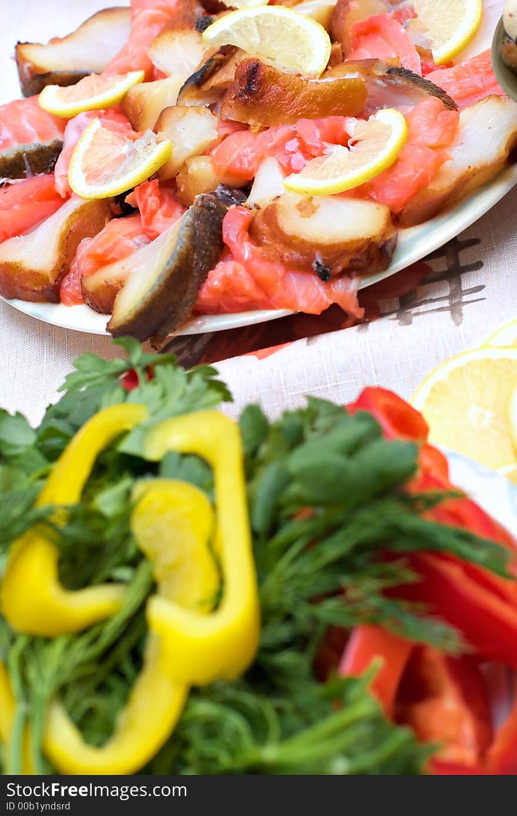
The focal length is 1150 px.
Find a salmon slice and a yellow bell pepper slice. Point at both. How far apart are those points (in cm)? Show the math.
Salmon slice: at (267, 280), depth ≈ 46.2 cm
Yellow bell pepper slice: at (154, 690), depth ≈ 25.6 cm
Gap across the image ≈ 11.8 cm
Depth gap = 46.2 - 25.6 = 20.6 cm
Total distance = √(gap across the image² + depth gap²) = √(11.8² + 20.6²) = 23.7 cm
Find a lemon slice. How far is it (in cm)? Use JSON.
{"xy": [274, 37], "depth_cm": 53.3}
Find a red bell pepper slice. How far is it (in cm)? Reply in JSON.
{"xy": [446, 708], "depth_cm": 27.0}
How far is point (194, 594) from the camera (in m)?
0.26
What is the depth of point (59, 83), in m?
0.61
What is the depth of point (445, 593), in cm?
26.6
